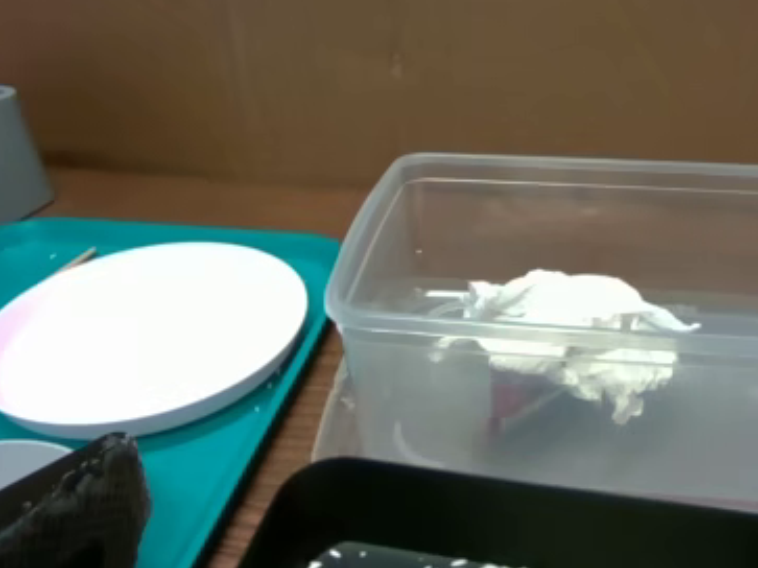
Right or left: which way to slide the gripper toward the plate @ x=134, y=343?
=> left
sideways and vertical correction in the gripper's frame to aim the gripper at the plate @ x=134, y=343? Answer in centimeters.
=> left: 20.3 centimeters and down: 16.5 centimeters
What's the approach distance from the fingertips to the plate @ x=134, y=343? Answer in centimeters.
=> approx. 26.8 centimeters
